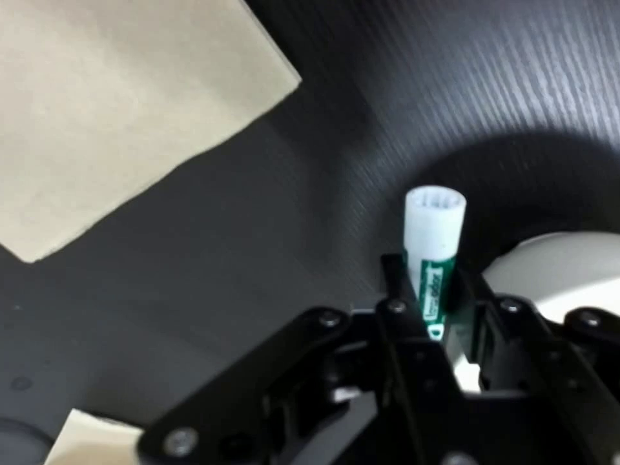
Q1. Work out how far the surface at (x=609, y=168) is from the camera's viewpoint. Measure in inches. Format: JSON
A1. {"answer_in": 7.8}

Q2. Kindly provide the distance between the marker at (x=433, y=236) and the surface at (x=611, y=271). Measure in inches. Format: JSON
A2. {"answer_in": 2.9}

